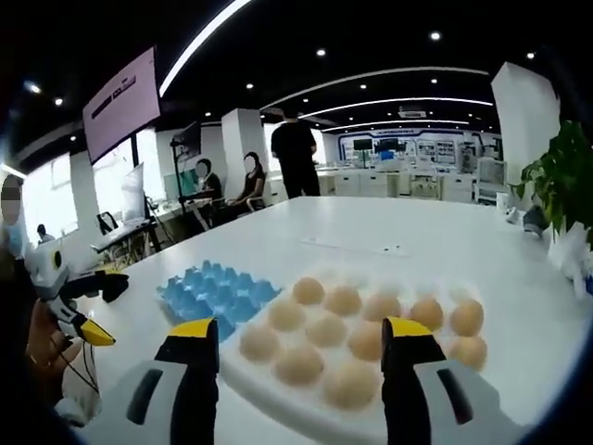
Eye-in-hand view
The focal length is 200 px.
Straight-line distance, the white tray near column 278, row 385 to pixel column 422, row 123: 793.8 cm.
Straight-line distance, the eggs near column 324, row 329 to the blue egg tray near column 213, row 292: 19.6 cm.
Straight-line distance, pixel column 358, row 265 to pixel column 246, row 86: 382.1 cm.
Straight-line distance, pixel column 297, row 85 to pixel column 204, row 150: 295.8 cm.
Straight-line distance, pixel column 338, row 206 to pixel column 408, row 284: 69.3 cm.
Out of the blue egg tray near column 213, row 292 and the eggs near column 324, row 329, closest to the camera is the eggs.
